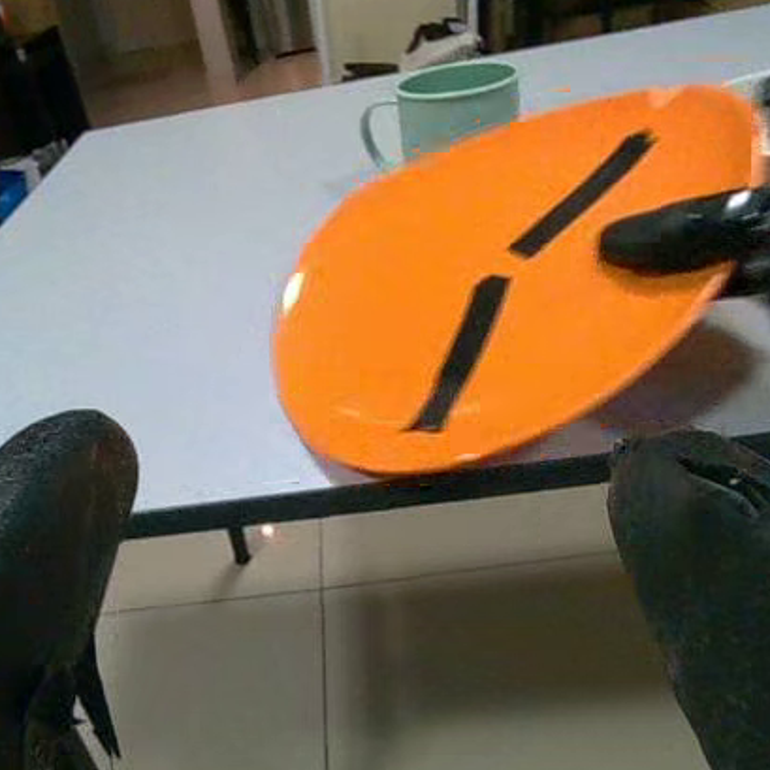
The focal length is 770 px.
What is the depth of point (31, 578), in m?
0.068
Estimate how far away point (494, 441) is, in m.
0.285
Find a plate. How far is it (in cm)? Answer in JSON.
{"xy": [456, 319], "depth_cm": 36.8}
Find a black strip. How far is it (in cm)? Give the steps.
Location: (635, 144)
Opposite edges: (522, 253), (650, 134)
Span in the image = sqrt((650 - 522)^2 + (253 - 134)^2) = 175 px
Physical span: about 7.9 cm
Depth = focal length * physical span / span in the image = 770 * 7.9 / 175 = 34.8 cm
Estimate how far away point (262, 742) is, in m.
0.937
